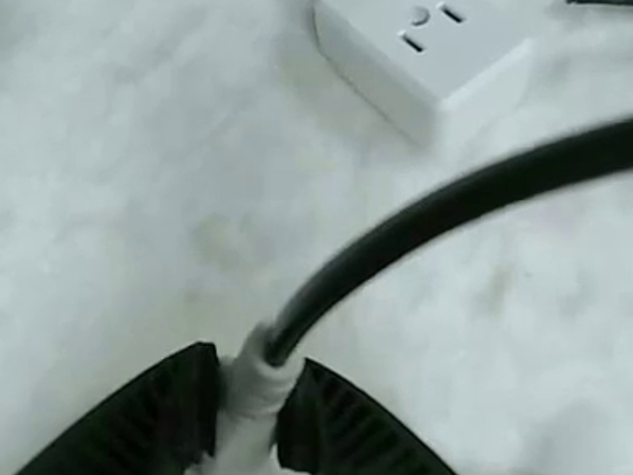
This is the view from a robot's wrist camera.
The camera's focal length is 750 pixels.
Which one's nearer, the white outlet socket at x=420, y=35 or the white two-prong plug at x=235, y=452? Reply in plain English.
The white two-prong plug, I think.
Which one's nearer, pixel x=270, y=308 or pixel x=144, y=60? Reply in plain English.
Pixel x=270, y=308, I think.
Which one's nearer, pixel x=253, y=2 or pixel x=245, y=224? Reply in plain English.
Pixel x=245, y=224, I think.
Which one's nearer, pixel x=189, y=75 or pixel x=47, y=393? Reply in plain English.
Pixel x=47, y=393, I think.
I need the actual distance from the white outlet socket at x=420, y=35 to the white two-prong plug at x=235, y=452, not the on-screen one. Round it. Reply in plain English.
Around 11 cm.
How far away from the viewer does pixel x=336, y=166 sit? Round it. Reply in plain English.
The depth is 19 cm.
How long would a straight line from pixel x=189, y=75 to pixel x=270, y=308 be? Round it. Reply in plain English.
~7 cm
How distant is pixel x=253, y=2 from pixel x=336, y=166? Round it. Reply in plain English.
Best guess: 6 cm.
